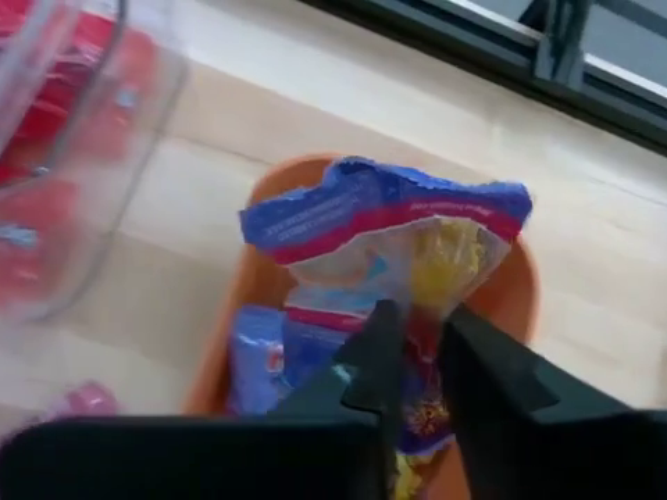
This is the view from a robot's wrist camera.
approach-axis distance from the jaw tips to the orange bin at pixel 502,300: 6.0 centimeters
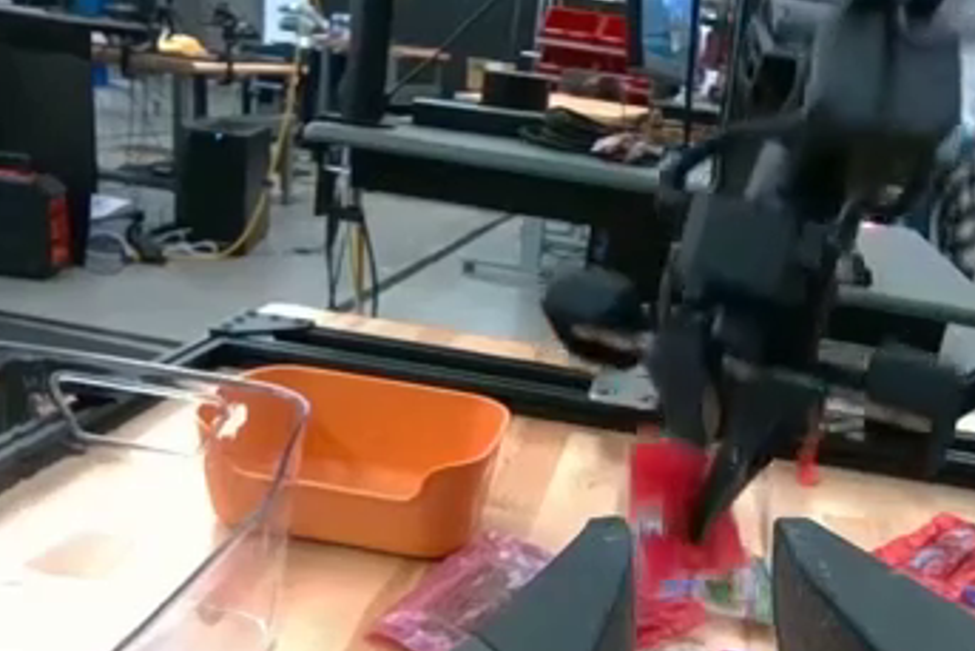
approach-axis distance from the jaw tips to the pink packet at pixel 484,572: 30.9 centimeters
